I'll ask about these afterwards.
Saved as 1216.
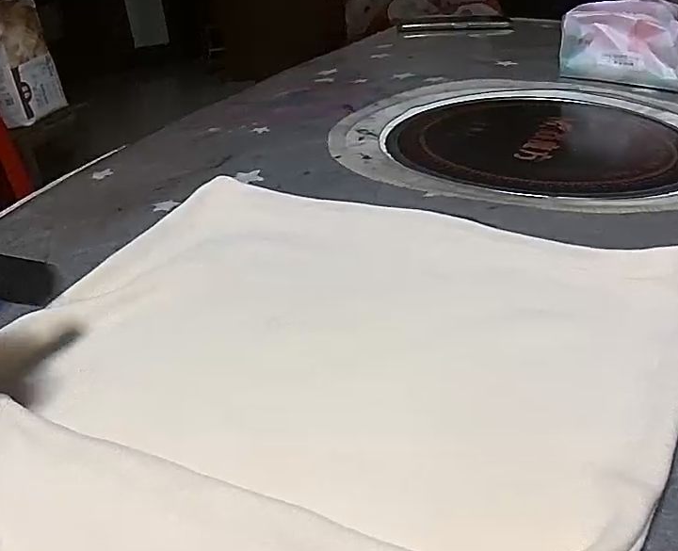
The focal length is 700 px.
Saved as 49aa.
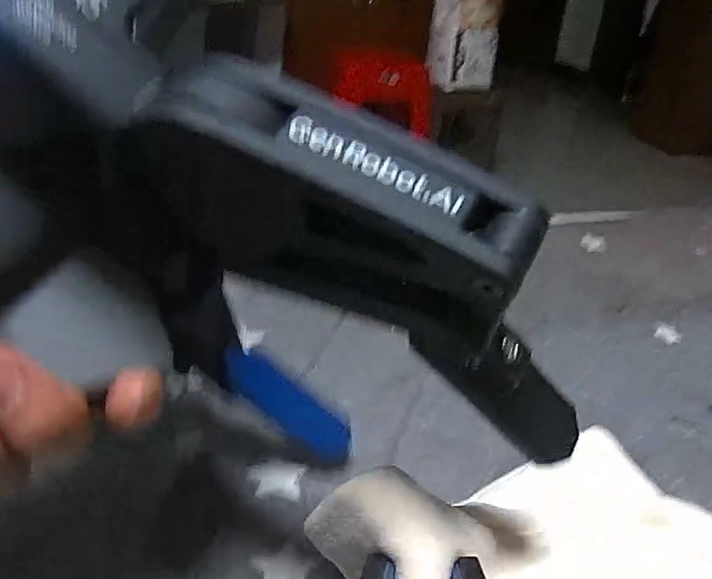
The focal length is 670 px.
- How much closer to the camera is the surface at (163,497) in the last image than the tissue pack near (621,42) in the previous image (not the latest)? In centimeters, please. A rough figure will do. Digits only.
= 37
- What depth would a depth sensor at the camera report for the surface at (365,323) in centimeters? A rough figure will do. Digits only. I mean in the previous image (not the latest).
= 28
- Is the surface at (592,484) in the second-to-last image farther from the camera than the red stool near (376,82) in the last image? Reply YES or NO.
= NO
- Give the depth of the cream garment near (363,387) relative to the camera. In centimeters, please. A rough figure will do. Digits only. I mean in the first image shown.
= 24
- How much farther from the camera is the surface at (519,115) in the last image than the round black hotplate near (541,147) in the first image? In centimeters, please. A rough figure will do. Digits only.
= 317
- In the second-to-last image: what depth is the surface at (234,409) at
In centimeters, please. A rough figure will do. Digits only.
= 24
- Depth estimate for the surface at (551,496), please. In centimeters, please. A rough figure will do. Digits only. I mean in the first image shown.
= 18
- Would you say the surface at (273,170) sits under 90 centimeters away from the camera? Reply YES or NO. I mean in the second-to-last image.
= YES
